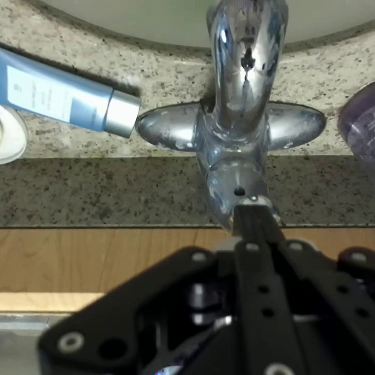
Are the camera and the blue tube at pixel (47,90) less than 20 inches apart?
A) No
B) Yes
B

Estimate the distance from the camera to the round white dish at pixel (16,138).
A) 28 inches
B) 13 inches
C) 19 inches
B

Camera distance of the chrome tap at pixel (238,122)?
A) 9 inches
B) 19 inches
A

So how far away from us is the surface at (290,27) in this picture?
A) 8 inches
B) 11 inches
B

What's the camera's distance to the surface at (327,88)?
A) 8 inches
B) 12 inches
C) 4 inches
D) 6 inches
B

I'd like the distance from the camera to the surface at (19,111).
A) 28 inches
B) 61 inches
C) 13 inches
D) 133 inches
C

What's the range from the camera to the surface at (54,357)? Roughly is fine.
3 inches

